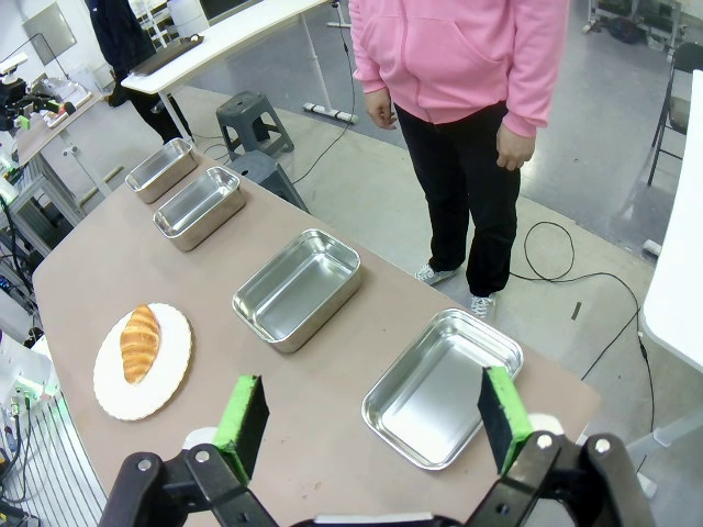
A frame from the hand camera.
Q1. Find the real distance, not the image one, between the spot at (363, 445) and the spot at (296, 87). Give it in mm. Format: JSON
A1. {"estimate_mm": 3213}

Q2. Find the real distance, not the image one, between the spot at (521, 112) and the spot at (655, 488). Give it in mm. Format: JSON
A2. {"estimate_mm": 1187}

Q3. Find the real distance, not the image one, between the spot at (459, 394) and the spot at (48, 172). Give it in mm. Format: JSON
A3. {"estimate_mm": 2667}

Q4. closer one? the spot at (48, 172) / the spot at (459, 394)
Format: JSON
A4. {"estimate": "spot at (459, 394)"}

Q5. Estimate the distance from the camera to the spot at (296, 87). Give it in mm. Format: JSON
A5. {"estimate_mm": 3083}

Q6. depth check: the spot at (655, 488) vs the spot at (521, 112), which is farther
Format: JSON
A6. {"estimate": "spot at (655, 488)"}

